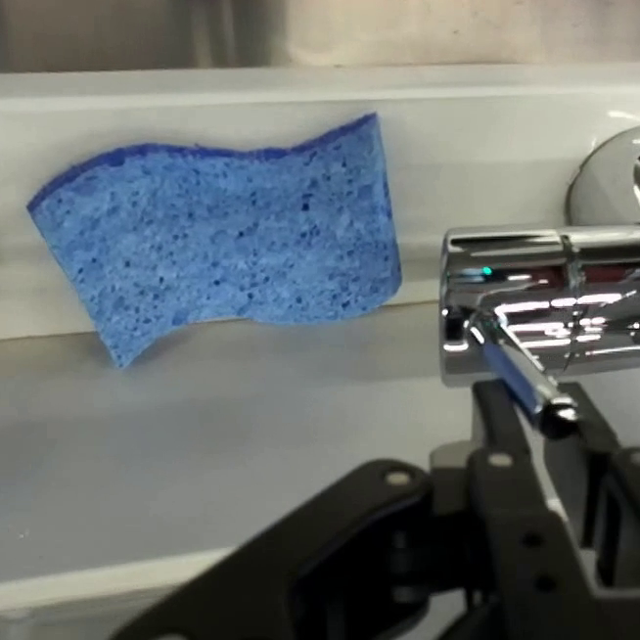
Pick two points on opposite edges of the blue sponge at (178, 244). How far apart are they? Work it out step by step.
Real size ≈ 10.3 cm
Opposite edges: (64, 269), (388, 199)
Size in pixels = √((388 − 64)² + (269 − 199)²) = 331 px
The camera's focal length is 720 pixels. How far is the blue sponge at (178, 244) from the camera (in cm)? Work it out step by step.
Depth = focal length × real size / size in pixels = 720 × 10.3 / 331 = 22.4 cm
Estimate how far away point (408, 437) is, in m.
0.25
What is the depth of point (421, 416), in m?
0.26
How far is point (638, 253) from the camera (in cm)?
20.6
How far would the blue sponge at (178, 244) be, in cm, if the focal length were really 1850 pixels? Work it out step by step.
Depth = focal length × real size / size in pixels = 1850 × 10.3 / 331 = 57.6 cm
